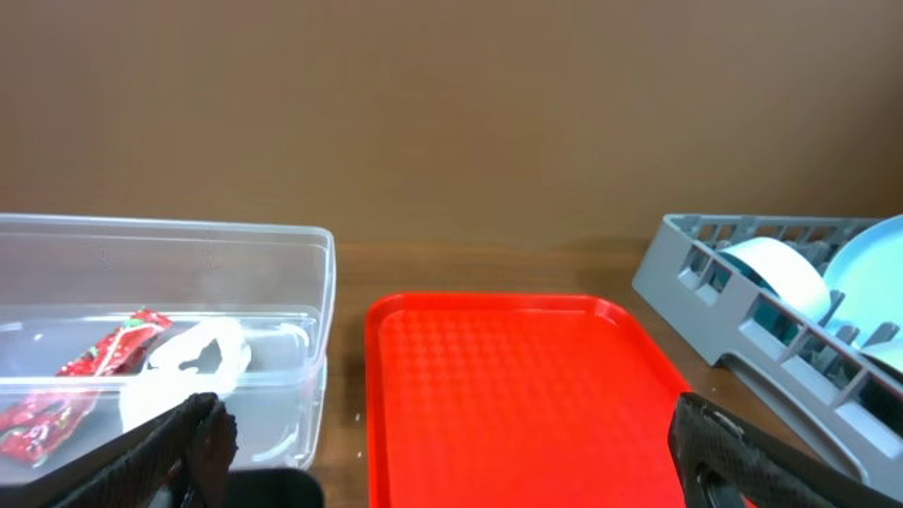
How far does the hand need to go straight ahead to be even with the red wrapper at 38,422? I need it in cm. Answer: Looking down the gripper's axis, the fingertips are behind the red wrapper at 38,422 by 15.5cm.
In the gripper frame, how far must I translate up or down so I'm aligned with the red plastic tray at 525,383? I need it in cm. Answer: The up/down offset of the red plastic tray at 525,383 from the tool axis, in the end effector's frame, is 21.9cm down.
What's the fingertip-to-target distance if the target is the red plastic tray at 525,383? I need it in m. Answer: Distance from the claw tips to the red plastic tray at 525,383 is estimated at 0.344m.
